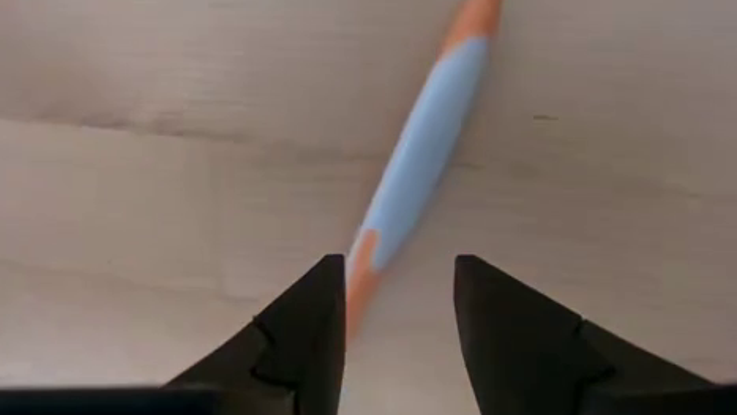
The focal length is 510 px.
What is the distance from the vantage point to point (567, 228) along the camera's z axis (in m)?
0.13

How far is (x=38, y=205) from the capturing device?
0.14 m

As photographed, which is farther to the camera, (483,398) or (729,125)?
(729,125)

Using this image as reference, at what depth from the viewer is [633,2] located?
0.11 meters

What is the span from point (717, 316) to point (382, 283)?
8.8 centimetres

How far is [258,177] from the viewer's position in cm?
13.3

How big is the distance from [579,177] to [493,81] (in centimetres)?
3.2

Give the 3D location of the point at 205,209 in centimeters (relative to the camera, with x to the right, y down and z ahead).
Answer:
(-4.4, 0.0, 13.8)

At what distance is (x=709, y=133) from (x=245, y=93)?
108 mm

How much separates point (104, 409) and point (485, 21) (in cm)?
10.3

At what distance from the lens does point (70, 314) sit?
0.522 feet

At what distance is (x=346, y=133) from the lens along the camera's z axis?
0.412 feet

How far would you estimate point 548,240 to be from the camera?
5.19 inches

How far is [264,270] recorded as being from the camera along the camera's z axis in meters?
0.14

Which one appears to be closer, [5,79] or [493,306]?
[493,306]

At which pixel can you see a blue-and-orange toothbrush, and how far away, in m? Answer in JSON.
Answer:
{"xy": [425, 131], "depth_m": 0.123}

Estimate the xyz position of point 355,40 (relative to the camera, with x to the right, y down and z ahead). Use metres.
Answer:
(-0.003, -0.038, 0.116)

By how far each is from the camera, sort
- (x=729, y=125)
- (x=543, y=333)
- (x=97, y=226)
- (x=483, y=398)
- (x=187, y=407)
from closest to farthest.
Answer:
(x=187, y=407) → (x=543, y=333) → (x=483, y=398) → (x=729, y=125) → (x=97, y=226)
